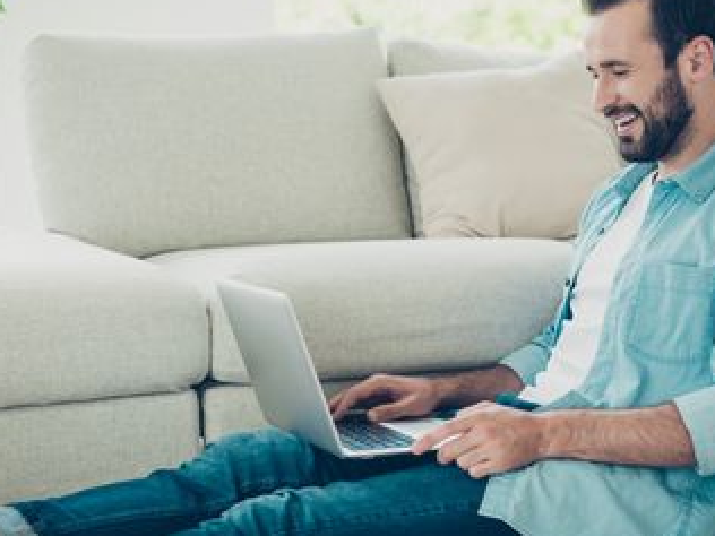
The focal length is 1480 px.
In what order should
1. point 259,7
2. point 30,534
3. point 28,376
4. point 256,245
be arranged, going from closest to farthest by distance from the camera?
1. point 30,534
2. point 28,376
3. point 256,245
4. point 259,7

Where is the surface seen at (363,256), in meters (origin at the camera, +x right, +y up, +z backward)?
(0.01, 0.02, -2.65)

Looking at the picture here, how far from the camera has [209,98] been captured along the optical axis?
3.19 meters

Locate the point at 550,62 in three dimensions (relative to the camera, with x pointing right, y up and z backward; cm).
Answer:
(43, 46, -332)

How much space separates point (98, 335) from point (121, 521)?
540 mm

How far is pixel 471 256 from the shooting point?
269 centimetres

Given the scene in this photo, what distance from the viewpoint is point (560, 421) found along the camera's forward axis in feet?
6.35

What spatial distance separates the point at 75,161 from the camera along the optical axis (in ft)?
10.2

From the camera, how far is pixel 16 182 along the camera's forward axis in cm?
446

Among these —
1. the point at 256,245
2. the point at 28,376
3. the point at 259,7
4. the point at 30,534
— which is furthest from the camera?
the point at 259,7

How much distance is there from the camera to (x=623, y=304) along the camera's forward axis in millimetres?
2067

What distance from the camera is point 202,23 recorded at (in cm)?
464

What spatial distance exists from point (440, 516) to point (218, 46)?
1626 millimetres

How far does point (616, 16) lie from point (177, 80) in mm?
1342

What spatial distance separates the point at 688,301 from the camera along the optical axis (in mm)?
2013

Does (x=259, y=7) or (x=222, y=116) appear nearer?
(x=222, y=116)

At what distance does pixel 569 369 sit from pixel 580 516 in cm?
31

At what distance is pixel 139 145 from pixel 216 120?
0.18 m

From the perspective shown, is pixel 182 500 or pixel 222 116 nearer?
pixel 182 500

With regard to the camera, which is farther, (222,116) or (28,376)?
(222,116)

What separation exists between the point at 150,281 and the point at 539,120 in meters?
1.06

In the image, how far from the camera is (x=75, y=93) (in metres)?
3.14

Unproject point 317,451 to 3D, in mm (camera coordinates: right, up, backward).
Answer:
(-57, -264, -2136)
